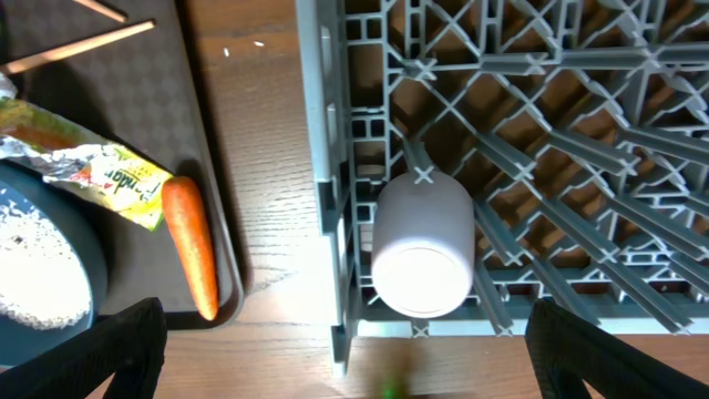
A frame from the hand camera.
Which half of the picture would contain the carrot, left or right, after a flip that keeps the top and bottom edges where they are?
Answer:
right
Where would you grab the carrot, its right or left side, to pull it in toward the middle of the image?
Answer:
right
